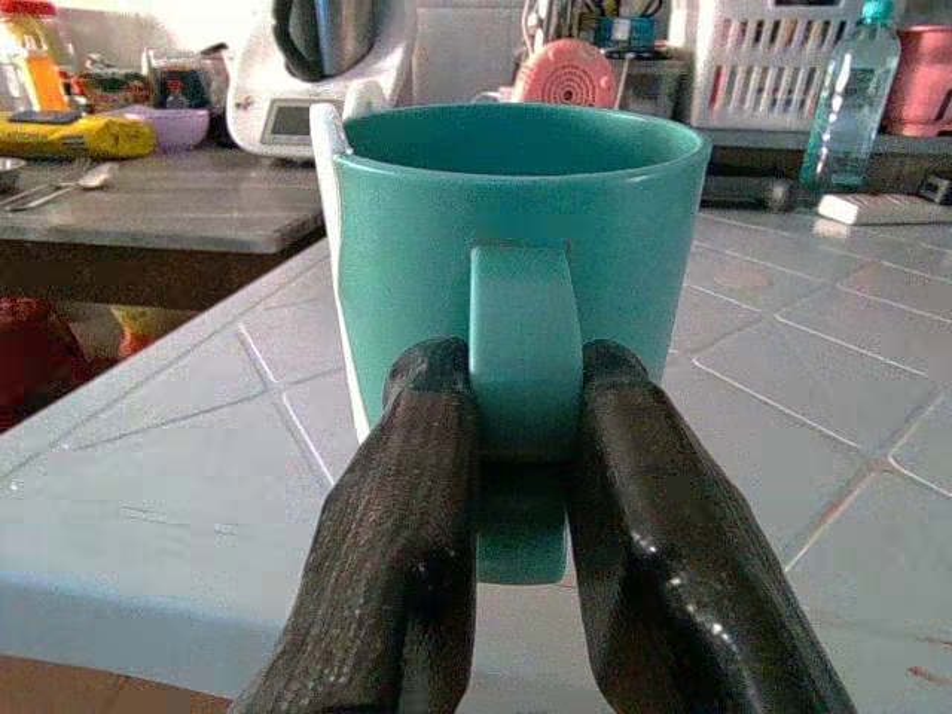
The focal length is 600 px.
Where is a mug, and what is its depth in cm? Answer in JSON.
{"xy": [513, 268], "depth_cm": 9.3}
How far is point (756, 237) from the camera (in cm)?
61.3
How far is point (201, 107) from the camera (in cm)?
117.5
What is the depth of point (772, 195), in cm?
71.0
